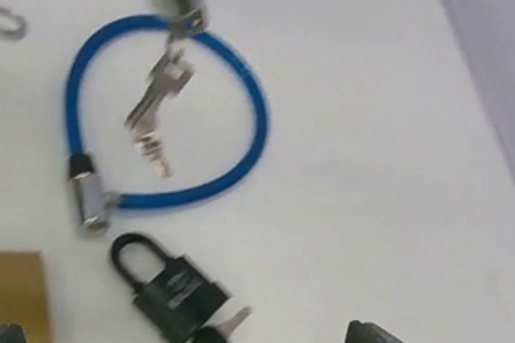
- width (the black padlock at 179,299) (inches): 2.0
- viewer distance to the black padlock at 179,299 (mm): 489
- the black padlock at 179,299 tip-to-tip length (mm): 90
